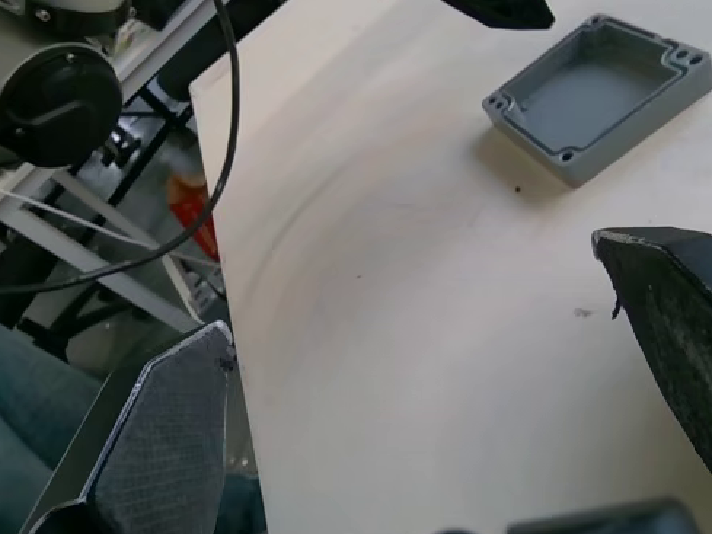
| far object the spot at (x=356, y=224) vs the spot at (x=546, y=179) | The spot at (x=356, y=224). |
| depth to the spot at (x=98, y=520) | 65 millimetres. |
| depth at the spot at (x=542, y=511) | 159 millimetres. |
| camera-to-spot at (x=620, y=438) distance | 158 millimetres. |
| depth at the spot at (x=645, y=162) | 215 millimetres. |
| the spot at (x=503, y=143) depth (from camera) | 269 millimetres. |
